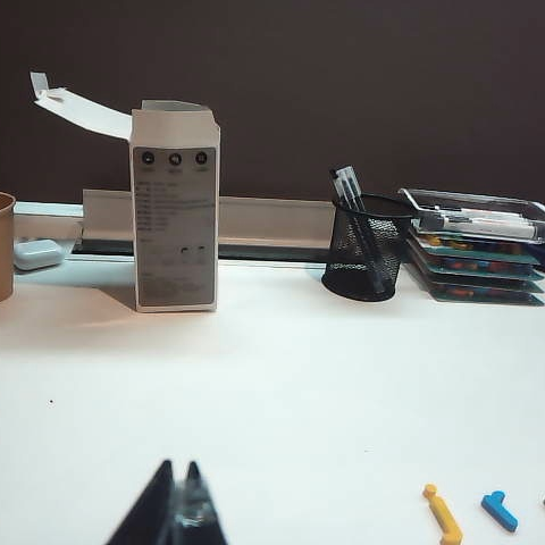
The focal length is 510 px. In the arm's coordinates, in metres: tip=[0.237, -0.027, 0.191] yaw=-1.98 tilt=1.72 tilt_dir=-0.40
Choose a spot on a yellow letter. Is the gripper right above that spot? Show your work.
Yellow letter: at (443, 513)
Where the gripper would land: below the picture
Offset right in the picture ≈ 0.139 m
Offset up in the picture ≈ 0.162 m
Picture right, in the arm's axes = (cos(yaw), sin(yaw)) = (cos(-1.98), sin(-1.98)) = (-0.398, -0.917)
Picture up, in the arm's axes = (-sin(yaw), cos(yaw)) = (0.917, -0.398)
Move = offset right × picture right + offset up × picture up = 0.139 × (-0.398, -0.917) + 0.162 × (0.917, -0.398) = (0.093, -0.192) m
New position = tip + move = (0.237, -0.027) + (0.093, -0.192) = (0.330, -0.219) m
Length of the move = √(0.093² + (-0.192)²) = 0.213 m
Lined up (within 0.02 m)? 0.213 ≥ 0.02, so no
